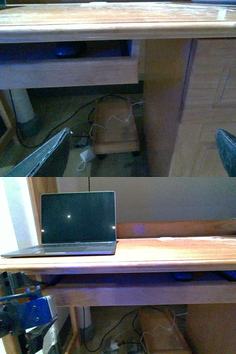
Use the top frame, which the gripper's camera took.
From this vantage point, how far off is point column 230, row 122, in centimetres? 40.6 centimetres
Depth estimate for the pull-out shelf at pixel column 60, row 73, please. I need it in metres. 0.329 metres
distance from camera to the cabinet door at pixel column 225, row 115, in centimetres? 39.5 centimetres
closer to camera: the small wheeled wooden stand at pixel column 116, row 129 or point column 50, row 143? point column 50, row 143
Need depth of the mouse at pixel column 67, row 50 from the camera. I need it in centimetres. 32.4 centimetres
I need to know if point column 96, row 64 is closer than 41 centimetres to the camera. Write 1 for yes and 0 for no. 1
